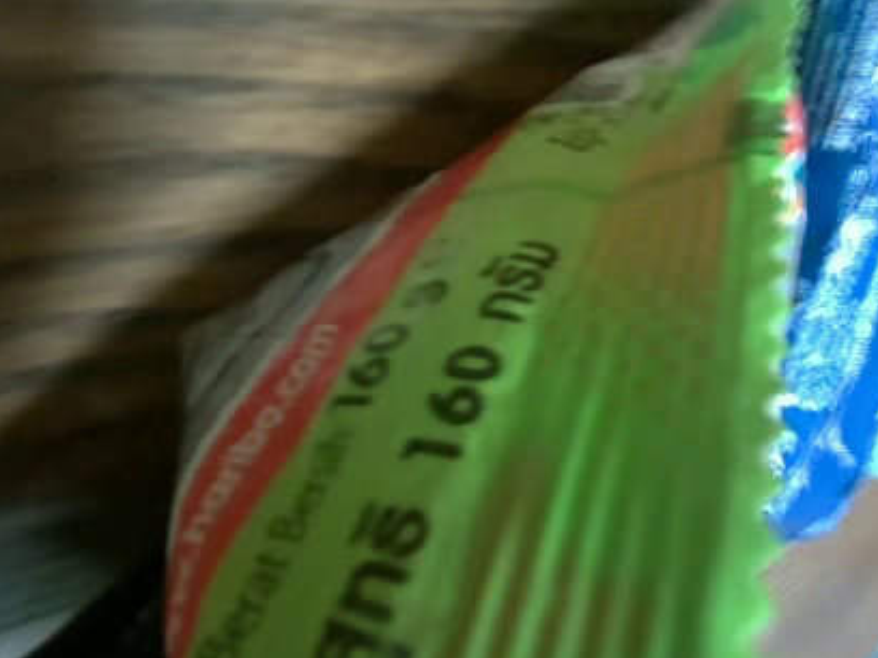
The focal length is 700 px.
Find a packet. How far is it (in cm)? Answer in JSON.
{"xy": [476, 484], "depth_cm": 5.4}
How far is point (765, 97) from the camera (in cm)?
7.9
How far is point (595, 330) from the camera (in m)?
0.06
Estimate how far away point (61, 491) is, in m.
0.08
